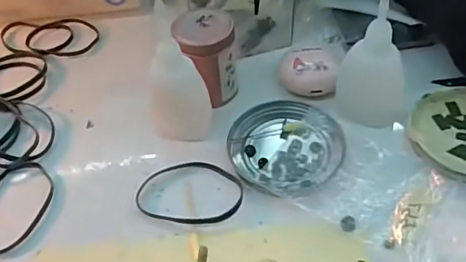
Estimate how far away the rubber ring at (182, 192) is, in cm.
32.4
